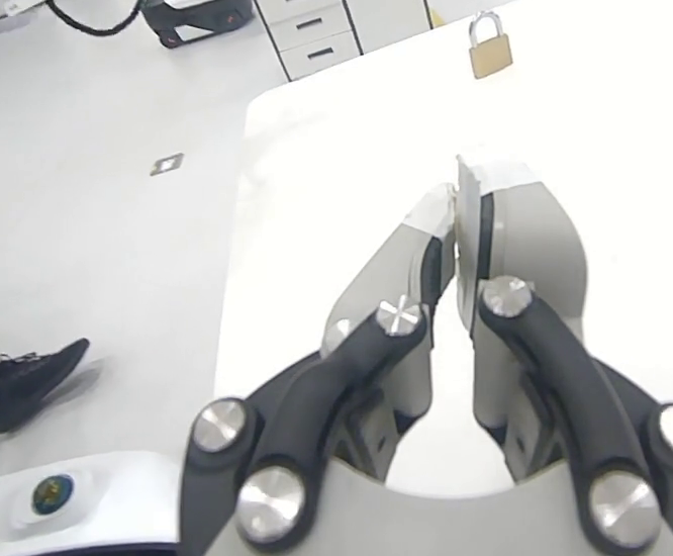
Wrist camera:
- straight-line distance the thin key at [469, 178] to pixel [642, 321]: 174 millimetres
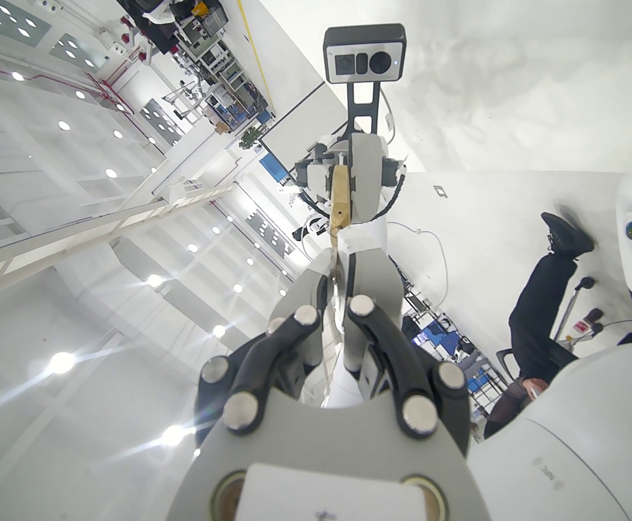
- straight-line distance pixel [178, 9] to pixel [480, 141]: 4039 millimetres
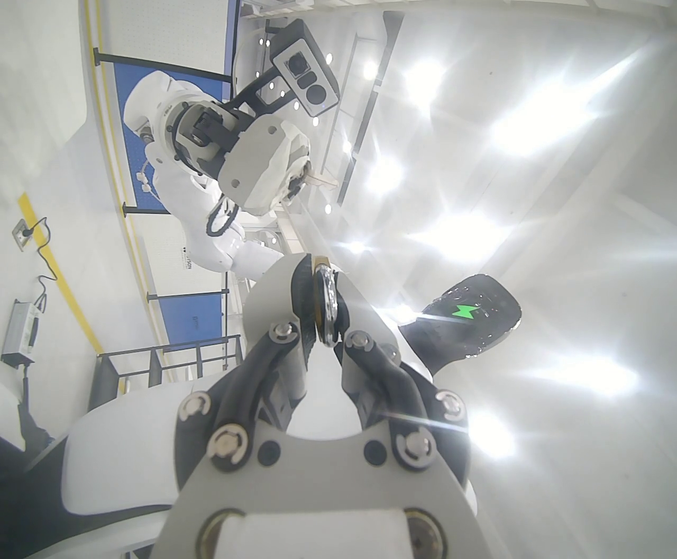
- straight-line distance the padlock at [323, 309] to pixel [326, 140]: 6757 millimetres
